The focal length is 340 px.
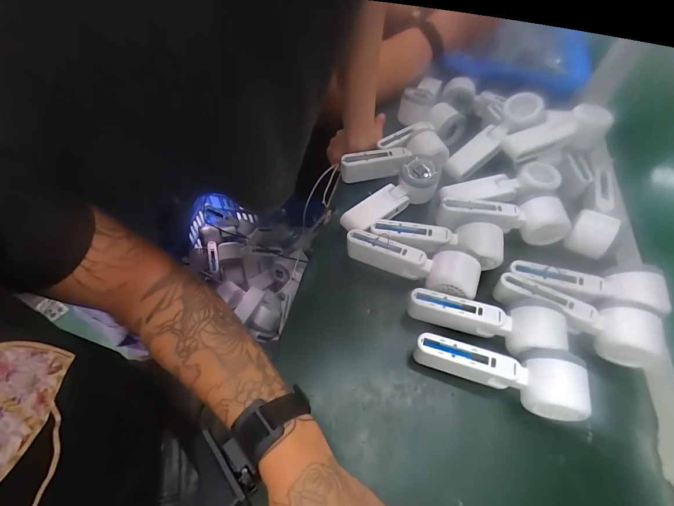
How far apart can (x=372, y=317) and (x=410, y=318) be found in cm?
4.5

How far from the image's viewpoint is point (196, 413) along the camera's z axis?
0.459 metres

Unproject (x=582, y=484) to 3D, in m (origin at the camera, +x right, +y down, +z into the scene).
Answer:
(0.229, 0.217, 0.315)

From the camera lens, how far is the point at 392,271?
0.425 metres

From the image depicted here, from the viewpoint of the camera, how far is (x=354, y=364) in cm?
37.7

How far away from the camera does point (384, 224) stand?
434mm

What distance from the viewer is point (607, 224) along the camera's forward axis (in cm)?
41.8

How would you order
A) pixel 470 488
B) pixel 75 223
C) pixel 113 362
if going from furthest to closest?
pixel 113 362 > pixel 470 488 > pixel 75 223

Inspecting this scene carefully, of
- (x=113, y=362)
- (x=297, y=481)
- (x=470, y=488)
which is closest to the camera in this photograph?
(x=297, y=481)

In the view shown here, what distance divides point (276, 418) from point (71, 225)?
22.2 centimetres

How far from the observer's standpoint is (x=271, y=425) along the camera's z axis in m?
0.260

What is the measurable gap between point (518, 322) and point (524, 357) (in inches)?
1.46

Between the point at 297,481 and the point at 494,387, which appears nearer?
the point at 297,481

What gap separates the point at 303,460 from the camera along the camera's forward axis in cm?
25.3

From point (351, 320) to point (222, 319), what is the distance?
0.149 m

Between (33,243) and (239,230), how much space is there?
2.280 ft

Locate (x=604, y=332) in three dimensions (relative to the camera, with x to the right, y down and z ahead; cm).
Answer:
(28.7, 8.6, 36.1)

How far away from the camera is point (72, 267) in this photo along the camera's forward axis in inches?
10.40

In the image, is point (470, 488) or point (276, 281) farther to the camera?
point (276, 281)

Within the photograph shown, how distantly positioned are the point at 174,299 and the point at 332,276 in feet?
0.587

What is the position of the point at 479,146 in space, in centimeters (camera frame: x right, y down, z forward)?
(22.0, -16.4, 51.8)

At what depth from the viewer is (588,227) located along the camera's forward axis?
1.402ft

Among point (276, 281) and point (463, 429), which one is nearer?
point (463, 429)
